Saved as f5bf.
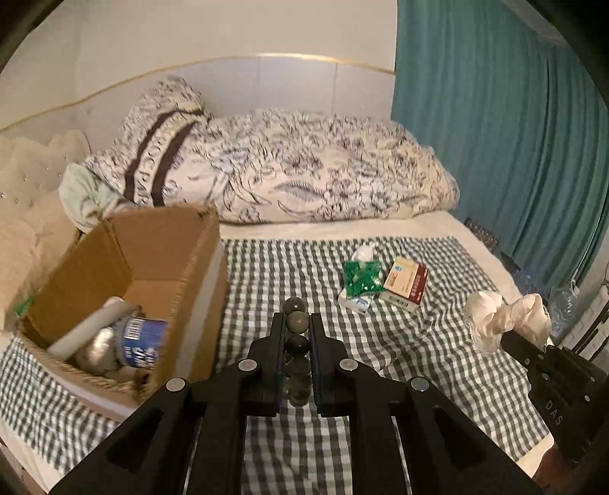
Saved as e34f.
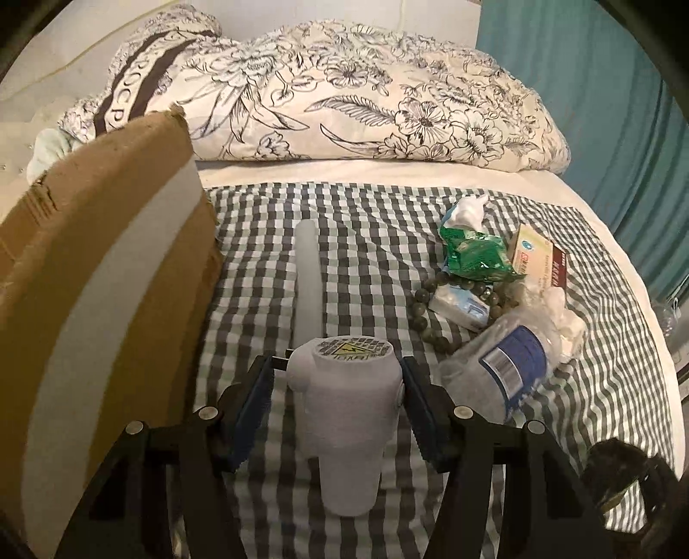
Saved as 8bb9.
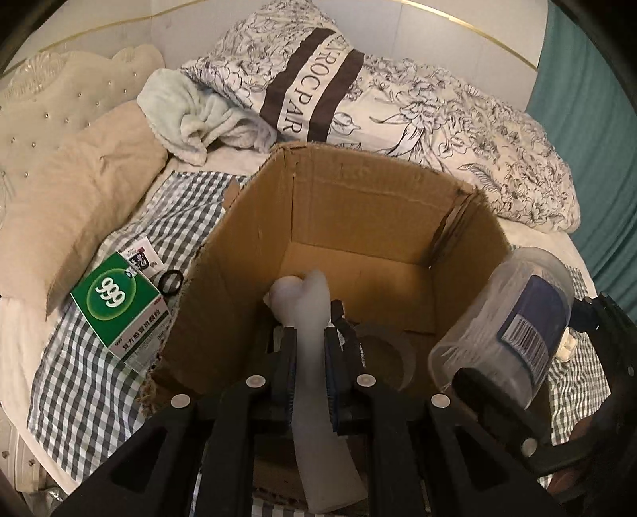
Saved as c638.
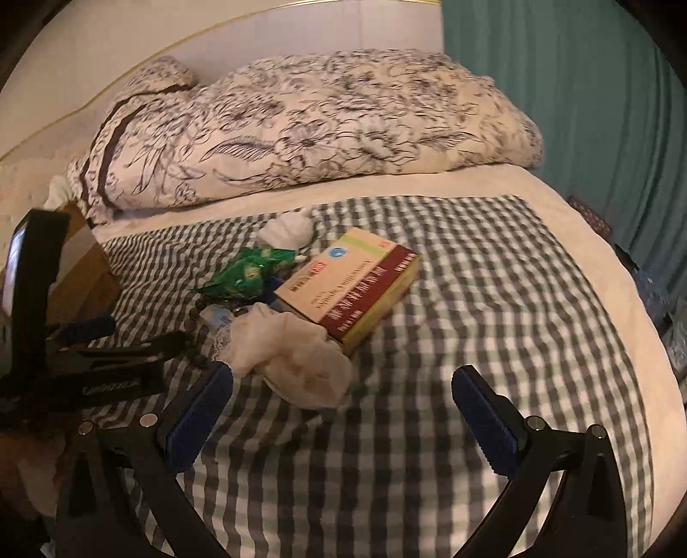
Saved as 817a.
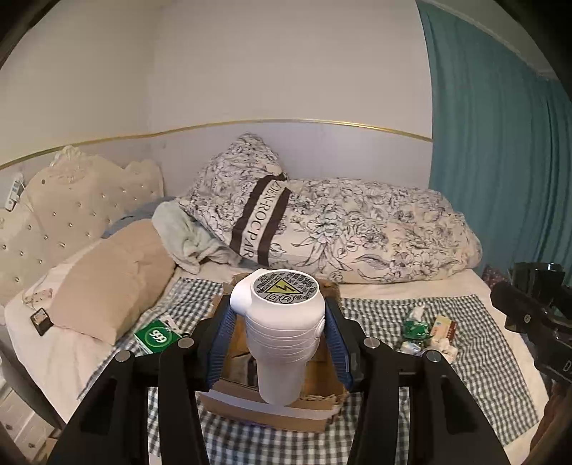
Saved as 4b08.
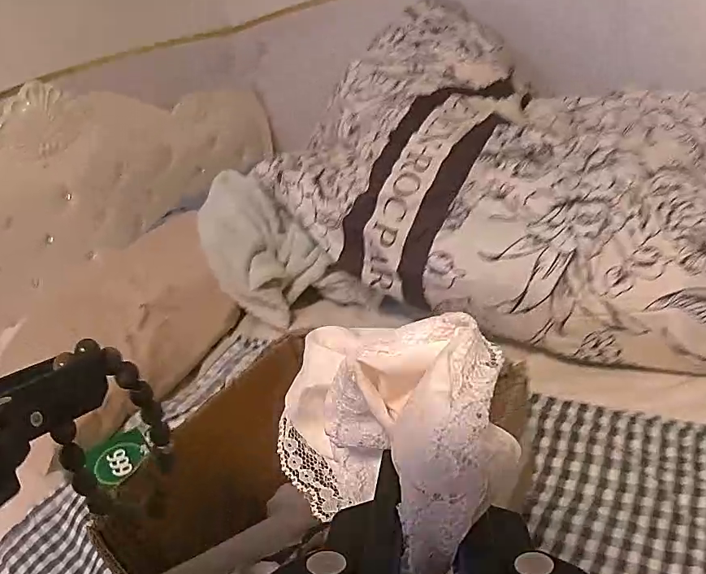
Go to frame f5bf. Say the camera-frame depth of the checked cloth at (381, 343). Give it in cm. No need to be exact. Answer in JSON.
{"value_cm": 32}
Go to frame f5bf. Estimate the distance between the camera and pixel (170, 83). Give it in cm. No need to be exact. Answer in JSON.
{"value_cm": 69}
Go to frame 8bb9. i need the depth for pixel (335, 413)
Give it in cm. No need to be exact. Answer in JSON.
{"value_cm": 7}
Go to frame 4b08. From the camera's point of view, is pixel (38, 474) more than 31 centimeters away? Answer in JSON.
{"value": true}
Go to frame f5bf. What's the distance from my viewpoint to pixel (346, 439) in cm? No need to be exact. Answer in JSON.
{"value_cm": 20}
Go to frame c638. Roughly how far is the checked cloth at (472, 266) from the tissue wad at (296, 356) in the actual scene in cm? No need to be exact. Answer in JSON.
{"value_cm": 18}
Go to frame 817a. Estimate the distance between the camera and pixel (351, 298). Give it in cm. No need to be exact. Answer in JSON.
{"value_cm": 63}
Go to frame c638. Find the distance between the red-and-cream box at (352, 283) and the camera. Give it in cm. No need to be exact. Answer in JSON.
{"value_cm": 20}
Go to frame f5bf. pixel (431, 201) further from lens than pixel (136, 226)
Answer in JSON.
{"value": true}
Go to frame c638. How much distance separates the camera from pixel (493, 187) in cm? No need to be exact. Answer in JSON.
{"value_cm": 37}
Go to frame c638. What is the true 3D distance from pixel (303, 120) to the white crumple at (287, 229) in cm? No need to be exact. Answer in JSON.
{"value_cm": 25}
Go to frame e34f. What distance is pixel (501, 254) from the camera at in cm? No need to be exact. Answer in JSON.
{"value_cm": 19}
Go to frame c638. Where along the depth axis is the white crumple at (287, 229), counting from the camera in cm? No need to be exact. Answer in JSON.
{"value_cm": 26}
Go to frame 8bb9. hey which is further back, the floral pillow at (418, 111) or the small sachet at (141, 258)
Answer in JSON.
{"value": "floral pillow"}
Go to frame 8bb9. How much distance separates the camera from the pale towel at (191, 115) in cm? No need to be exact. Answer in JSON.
{"value_cm": 41}
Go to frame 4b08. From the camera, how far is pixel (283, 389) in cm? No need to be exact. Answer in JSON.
{"value_cm": 45}
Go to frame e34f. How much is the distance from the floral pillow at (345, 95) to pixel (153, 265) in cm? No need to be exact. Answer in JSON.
{"value_cm": 36}
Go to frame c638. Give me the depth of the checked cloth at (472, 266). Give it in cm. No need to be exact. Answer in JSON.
{"value_cm": 23}
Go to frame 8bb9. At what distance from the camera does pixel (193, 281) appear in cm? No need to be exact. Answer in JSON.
{"value_cm": 12}
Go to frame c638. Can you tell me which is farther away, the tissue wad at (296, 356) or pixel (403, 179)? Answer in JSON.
{"value": "pixel (403, 179)"}
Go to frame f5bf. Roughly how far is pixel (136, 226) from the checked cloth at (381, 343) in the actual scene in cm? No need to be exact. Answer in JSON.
{"value_cm": 43}
